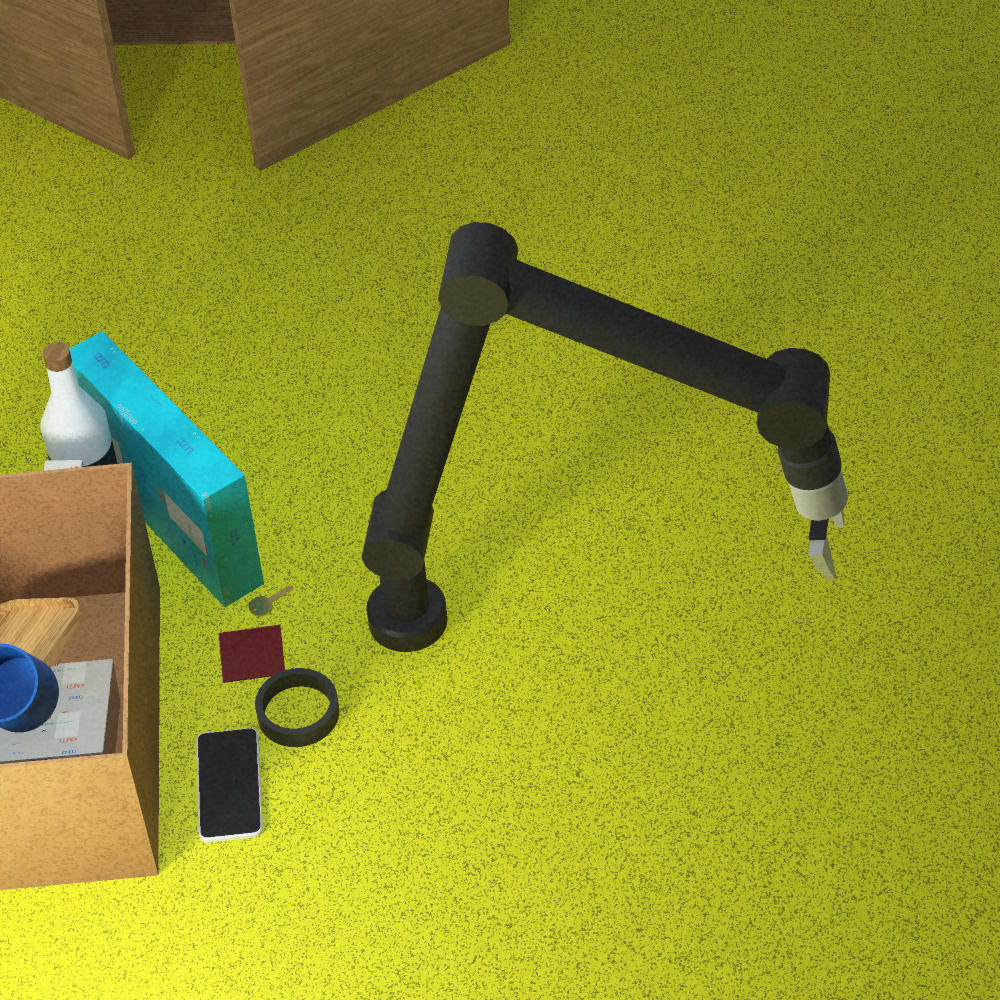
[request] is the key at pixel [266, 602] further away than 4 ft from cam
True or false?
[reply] True
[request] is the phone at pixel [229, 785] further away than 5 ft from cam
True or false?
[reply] True
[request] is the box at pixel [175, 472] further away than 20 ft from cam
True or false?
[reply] False
